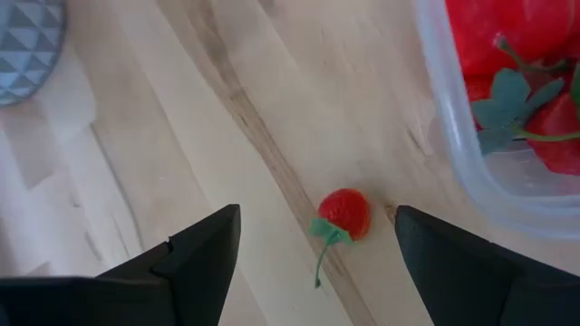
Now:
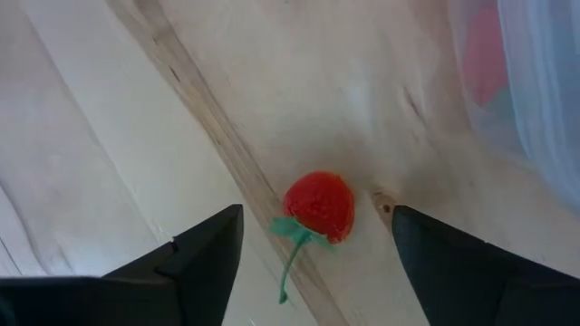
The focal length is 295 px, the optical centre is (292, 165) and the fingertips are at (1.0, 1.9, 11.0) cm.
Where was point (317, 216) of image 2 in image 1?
[343, 220]
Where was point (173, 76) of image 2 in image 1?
[242, 122]
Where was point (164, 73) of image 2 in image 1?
[236, 120]
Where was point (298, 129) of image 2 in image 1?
[330, 158]
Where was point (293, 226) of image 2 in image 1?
[325, 228]
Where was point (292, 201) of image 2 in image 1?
[324, 209]
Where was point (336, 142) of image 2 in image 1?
[358, 168]
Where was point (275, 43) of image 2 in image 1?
[313, 99]
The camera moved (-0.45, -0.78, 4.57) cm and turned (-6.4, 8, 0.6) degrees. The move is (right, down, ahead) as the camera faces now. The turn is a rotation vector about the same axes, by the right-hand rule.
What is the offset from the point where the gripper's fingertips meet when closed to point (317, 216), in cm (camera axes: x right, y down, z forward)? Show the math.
Match in image 1: (343, 220)
Lens distortion: small
With the camera's turn undone = (343, 220) rotated by (6.4, -8, -0.6) degrees = (301, 186)
Parallax in y = 186 - 216 = -30 px
Pixels from centre = 186 - 165 = 21 px
Depth = (focal length * move down - pixels from centre * move ahead) / parallax = (295 * (-0.78) - 21 * 4.57) / (-30) = (-230.1 - 95.97) / (-30) = -326.07 / (-30) = 10.9 cm
Right of the camera = (x - centre x) * depth / focal length = (317 - 292) * 10.9 / 295 = 0.9 cm
Down from the camera = (y - centre y) * depth / focal length = (216 - 165) * 10.9 / 295 = 1.9 cm
From the fingertips = (right, down, depth) - fingertips = (0.9, 1.9, 10.9) - (1.0, 1.9, 11.0) = (-0.1, 0.0, -0.1) cm
Between the fingers? yes
